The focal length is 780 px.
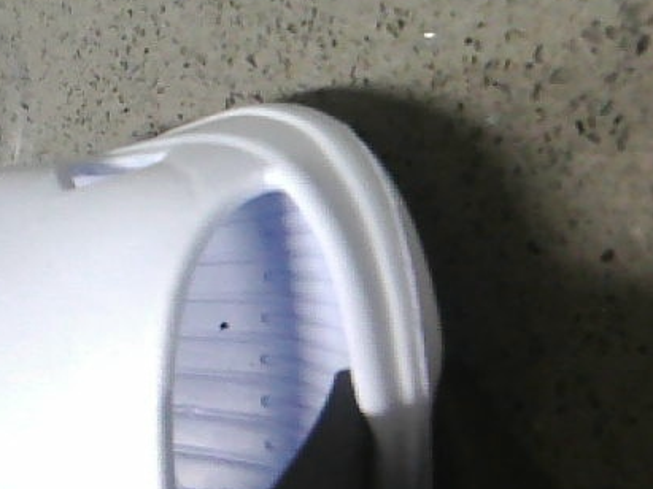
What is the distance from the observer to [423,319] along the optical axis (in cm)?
10.3

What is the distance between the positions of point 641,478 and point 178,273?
0.079 meters

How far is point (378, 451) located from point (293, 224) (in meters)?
0.062

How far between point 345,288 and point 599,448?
5.5 cm

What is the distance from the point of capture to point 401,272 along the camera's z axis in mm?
103

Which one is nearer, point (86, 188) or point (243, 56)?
point (86, 188)

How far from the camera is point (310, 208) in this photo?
0.111 meters

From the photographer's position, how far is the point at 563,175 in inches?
5.05

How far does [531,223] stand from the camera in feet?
0.437

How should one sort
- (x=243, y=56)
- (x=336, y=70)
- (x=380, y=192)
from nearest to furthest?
(x=380, y=192)
(x=336, y=70)
(x=243, y=56)

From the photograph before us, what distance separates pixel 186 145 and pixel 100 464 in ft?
0.179

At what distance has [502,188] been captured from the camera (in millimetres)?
137

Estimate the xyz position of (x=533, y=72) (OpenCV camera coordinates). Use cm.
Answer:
(3.6, -3.0, 13.2)

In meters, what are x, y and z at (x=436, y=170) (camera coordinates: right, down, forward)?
(0.021, -0.014, 0.148)

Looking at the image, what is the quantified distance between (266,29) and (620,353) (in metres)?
0.111

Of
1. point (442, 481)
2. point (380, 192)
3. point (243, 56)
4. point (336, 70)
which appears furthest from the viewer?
point (243, 56)

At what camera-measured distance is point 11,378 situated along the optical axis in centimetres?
13.5

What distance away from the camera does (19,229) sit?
146 mm

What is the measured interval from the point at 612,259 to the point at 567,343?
1.7cm

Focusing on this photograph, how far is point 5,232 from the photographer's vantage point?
0.482 feet

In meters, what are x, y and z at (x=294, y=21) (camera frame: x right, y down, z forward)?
(-0.007, -0.051, 0.177)

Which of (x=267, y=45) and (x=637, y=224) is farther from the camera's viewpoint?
(x=267, y=45)

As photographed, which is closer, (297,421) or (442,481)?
(442,481)
